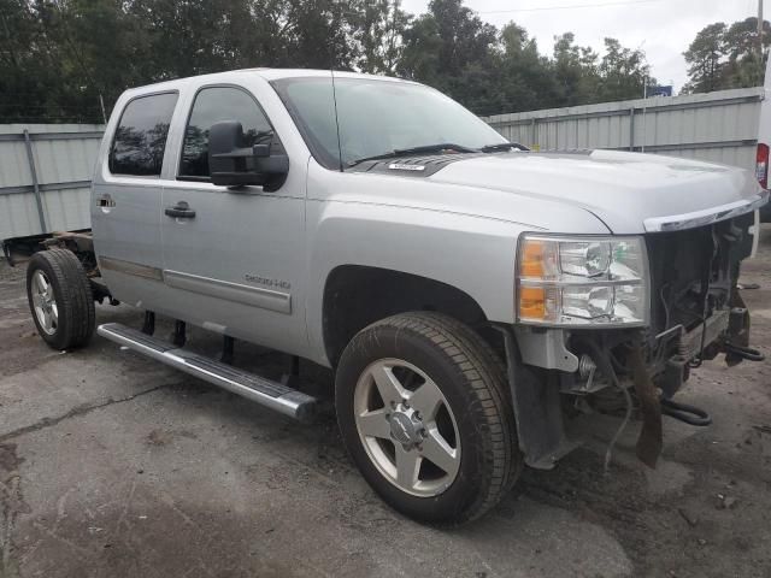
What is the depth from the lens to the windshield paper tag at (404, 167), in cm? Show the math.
Opposite edges: (388, 165), (425, 167)
Actual size across the line of sight ~ 16.2 cm
Size in the image = sqrt((425 - 388)**2 + (167 - 165)**2) = 37 px
Focal length ~ 670 px
Depth = focal length * actual size / size in the image = 670 * 16.2 / 37 = 293.4 cm
